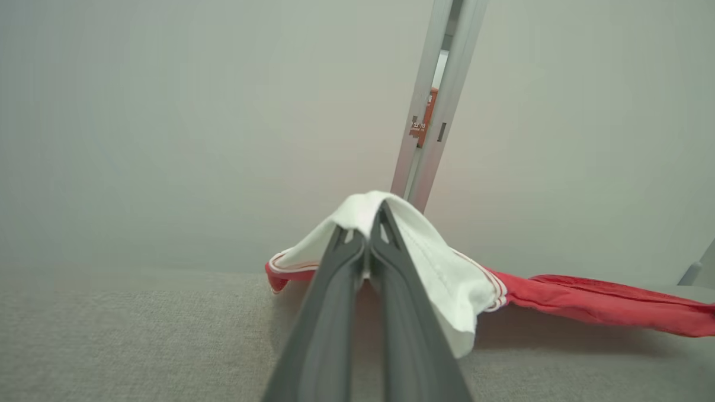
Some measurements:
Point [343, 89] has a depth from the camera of 18.5 inches.
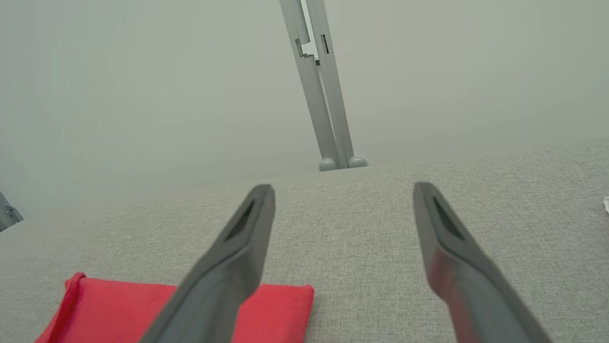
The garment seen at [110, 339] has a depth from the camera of 9.5 inches.
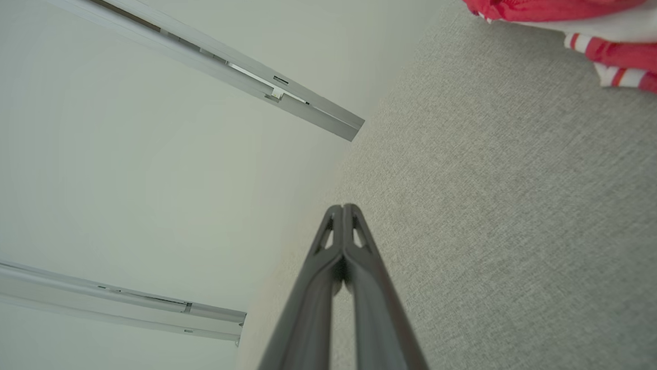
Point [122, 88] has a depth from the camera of 25.6 inches.
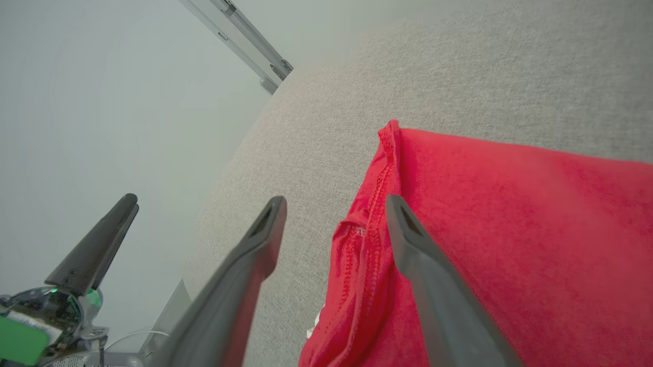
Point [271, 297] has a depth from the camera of 9.1 inches.
